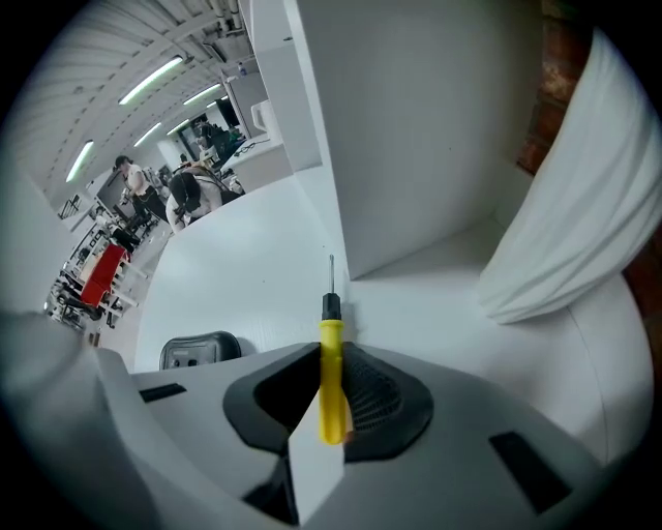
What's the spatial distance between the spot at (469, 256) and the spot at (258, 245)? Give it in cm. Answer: Looks like 24.9 centimetres.
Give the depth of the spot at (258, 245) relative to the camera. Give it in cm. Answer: The spot at (258, 245) sits about 19.7 centimetres away.
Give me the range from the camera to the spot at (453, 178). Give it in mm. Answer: It's 87 millimetres away.
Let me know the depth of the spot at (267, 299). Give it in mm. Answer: About 148 millimetres.
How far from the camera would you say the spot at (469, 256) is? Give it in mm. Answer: Looks like 131 millimetres.
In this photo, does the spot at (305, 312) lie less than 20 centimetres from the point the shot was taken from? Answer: yes
